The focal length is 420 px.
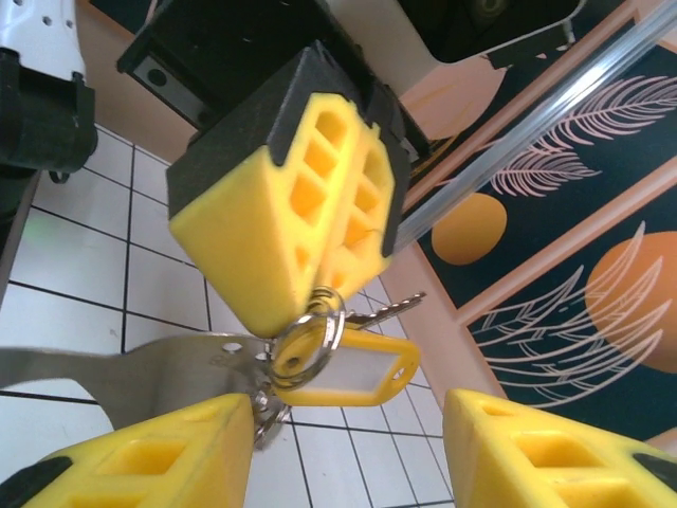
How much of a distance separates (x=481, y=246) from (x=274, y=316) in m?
0.875

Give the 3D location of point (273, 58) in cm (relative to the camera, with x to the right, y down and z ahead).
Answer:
(-1.9, -6.0, 12.4)

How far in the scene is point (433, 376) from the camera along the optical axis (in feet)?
2.861

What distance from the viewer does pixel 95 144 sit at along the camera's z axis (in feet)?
1.170

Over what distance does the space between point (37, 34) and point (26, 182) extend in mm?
122

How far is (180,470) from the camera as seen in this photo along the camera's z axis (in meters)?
0.061

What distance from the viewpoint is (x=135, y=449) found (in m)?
0.070

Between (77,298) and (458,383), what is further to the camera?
(458,383)

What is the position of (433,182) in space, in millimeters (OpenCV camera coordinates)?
(216, -173, 951)

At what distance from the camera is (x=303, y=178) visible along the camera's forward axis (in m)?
0.097

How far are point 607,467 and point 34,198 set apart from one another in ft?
1.663

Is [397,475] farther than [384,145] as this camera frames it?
Yes

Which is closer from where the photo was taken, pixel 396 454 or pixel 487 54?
pixel 487 54

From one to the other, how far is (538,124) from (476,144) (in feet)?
0.438

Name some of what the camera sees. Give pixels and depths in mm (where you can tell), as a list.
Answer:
- smaller key [394,307]
- yellow tag [354,370]: 107 mm

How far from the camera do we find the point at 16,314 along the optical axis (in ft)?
1.094

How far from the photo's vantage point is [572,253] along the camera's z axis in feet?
2.538

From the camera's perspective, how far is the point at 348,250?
0.113 meters
